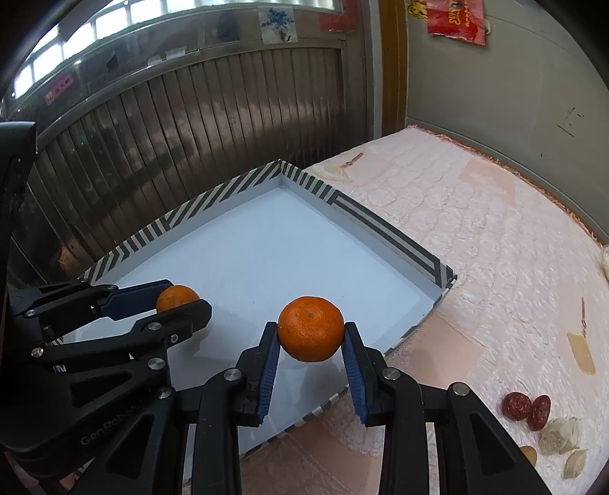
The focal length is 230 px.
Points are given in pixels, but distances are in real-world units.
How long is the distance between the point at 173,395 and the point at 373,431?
110 millimetres

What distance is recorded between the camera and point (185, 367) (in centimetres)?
14.2

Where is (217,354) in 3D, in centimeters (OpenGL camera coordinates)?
(-6.2, -5.9, -14.9)

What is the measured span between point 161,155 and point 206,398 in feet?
1.158

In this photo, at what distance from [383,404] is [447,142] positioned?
20.12 inches

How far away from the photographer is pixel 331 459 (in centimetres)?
10.1

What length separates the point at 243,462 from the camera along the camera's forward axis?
102 millimetres

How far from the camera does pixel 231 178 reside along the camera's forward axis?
387 millimetres

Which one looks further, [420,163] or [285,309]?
[420,163]

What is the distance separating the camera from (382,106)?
48.9 cm

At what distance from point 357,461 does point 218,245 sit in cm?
21.4

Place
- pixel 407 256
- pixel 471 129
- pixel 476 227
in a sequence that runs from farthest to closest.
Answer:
pixel 471 129, pixel 476 227, pixel 407 256

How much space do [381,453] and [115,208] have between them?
418 mm

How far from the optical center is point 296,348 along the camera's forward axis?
4.15 inches

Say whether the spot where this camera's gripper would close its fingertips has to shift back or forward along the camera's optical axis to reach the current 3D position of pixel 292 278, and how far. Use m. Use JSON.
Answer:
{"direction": "forward", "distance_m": 0.056}

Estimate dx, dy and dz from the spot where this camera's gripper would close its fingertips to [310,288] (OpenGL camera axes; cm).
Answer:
(0.3, 2.3, -4.8)

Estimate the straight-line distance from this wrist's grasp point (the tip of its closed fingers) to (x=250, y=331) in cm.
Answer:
5.0

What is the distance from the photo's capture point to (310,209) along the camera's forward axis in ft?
0.778

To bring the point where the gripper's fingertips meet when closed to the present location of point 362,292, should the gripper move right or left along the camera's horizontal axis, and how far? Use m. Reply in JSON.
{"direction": "right", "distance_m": 0.041}

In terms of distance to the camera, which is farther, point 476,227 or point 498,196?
point 498,196

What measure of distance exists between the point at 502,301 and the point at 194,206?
12.22 inches

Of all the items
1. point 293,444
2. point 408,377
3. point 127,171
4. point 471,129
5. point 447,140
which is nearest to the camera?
point 408,377

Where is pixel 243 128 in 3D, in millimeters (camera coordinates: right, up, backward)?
(-108, 246, -341)

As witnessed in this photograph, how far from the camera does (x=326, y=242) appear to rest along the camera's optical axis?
0.207m

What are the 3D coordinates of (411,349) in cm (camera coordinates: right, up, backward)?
(7.1, -5.3, -13.9)

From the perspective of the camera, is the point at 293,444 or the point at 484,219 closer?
the point at 293,444

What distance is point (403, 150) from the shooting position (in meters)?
0.337
